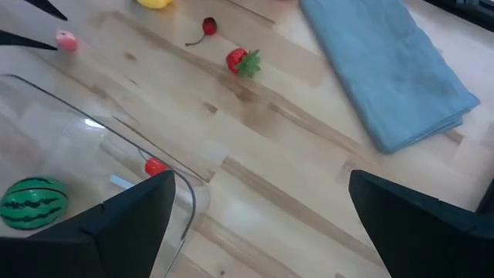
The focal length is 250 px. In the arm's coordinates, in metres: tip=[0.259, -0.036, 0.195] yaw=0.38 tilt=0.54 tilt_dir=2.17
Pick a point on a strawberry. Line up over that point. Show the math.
Strawberry: pixel (242, 60)
Spot straight below the gripper: (276, 180)
Error right in the picture ≈ -0.040 m
Error up in the picture ≈ 0.147 m
Picture right, in the arm's axes = (cos(yaw), sin(yaw)) = (cos(0.38), sin(0.38)) = (0.929, 0.371)
Picture up, in the arm's axes = (-sin(yaw), cos(yaw)) = (-0.371, 0.929)
Move = error right × picture right + error up × picture up = -0.040 × (0.929, 0.371) + 0.147 × (-0.371, 0.929) = (-0.092, 0.122) m
New position = tip + move = (0.259, -0.036) + (-0.092, 0.122) = (0.167, 0.086) m
Distance to move = √((-0.092)² + 0.122²) = 0.153 m
Lined up before moving (within 0.02 m)? 0.153 ≥ 0.02, so no
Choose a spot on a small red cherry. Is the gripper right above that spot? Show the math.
Small red cherry: pixel (210, 27)
Spot straight below the gripper: (276, 180)
Error right in the picture ≈ -0.087 m
Error up in the picture ≈ 0.205 m
Picture right, in the arm's axes = (cos(yaw), sin(yaw)) = (cos(0.38), sin(0.38)) = (0.929, 0.371)
Picture up, in the arm's axes = (-sin(yaw), cos(yaw)) = (-0.371, 0.929)
Move = error right × picture right + error up × picture up = -0.087 × (0.929, 0.371) + 0.205 × (-0.371, 0.929) = (-0.157, 0.158) m
New position = tip + move = (0.259, -0.036) + (-0.157, 0.158) = (0.102, 0.122) m
Distance to move = √((-0.157)² + 0.158²) = 0.223 m
Lined up (within 0.02 m)? 0.223 ≥ 0.02, so no
